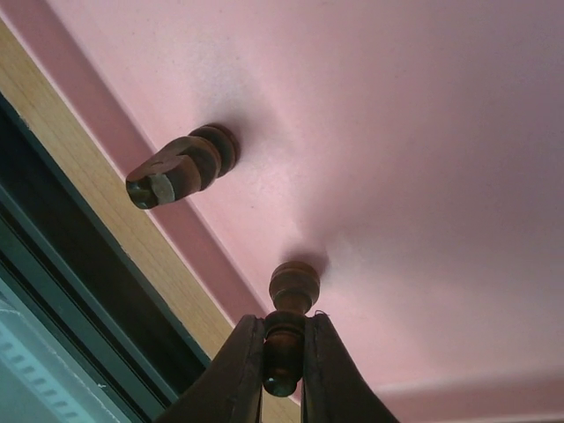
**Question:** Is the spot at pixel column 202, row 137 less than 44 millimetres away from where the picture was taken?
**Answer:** Nope

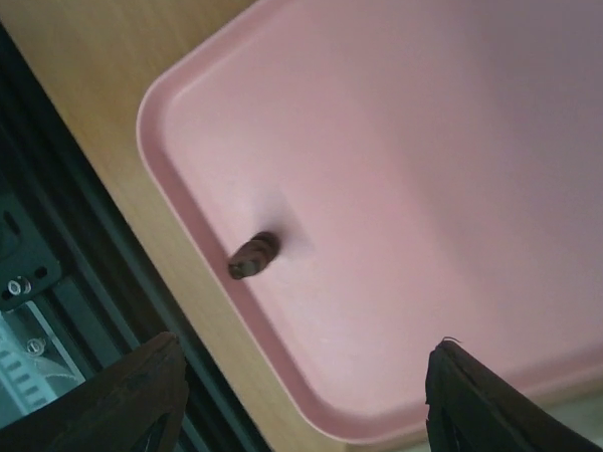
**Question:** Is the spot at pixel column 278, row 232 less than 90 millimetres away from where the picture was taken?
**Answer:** Nope

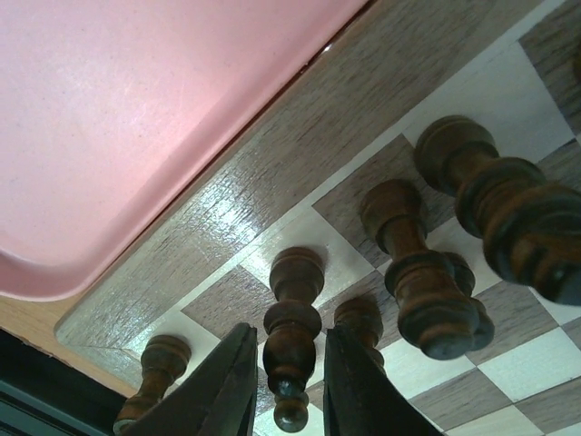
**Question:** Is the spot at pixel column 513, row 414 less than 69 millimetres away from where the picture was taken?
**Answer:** Nope

